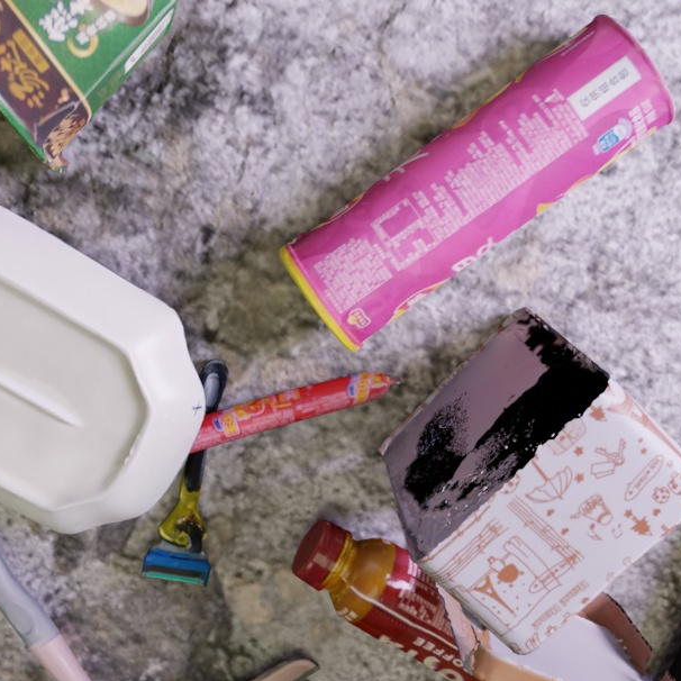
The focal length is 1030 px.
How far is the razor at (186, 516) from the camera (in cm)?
63.5
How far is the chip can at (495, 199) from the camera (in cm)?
56.1
